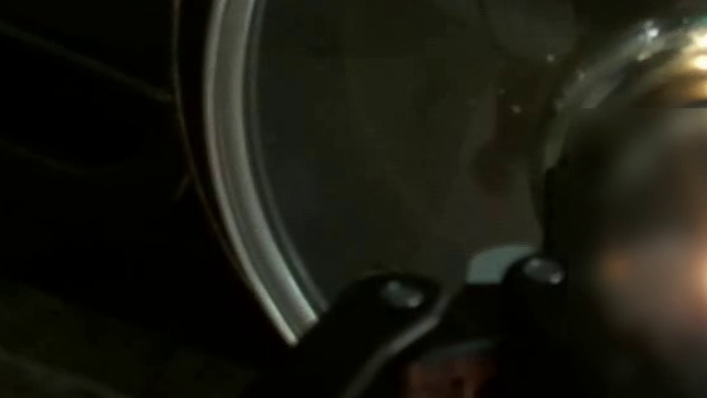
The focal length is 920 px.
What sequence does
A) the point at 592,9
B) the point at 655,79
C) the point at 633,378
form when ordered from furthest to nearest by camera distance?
the point at 592,9 → the point at 655,79 → the point at 633,378

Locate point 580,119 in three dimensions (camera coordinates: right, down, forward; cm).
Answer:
(4.1, -1.4, 16.2)

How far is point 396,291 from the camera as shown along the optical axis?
0.393 feet

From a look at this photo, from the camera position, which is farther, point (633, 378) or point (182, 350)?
point (182, 350)

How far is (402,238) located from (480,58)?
4.6cm

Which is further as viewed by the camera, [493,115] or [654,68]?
[493,115]

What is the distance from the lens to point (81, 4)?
0.271 m

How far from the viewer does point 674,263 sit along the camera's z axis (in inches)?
5.68

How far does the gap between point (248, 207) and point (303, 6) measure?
0.044 meters

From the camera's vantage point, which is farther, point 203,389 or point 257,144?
point 203,389

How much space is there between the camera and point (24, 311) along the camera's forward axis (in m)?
0.358

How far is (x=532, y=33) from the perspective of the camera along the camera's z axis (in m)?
0.183

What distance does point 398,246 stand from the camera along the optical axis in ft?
0.691

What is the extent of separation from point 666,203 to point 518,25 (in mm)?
56

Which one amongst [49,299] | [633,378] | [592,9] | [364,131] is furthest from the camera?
[49,299]

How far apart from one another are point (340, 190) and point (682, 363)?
0.088 metres

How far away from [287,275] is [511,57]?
2.70 inches

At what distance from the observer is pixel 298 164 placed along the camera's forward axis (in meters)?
0.204

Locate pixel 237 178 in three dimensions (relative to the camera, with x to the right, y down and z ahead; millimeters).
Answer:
(-23, -5, 201)

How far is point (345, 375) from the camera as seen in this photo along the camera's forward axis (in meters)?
0.105

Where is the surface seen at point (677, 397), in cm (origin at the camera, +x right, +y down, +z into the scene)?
(3.2, 2.0, 9.0)

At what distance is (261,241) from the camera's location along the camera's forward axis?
0.206m

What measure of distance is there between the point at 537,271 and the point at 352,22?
0.085 m
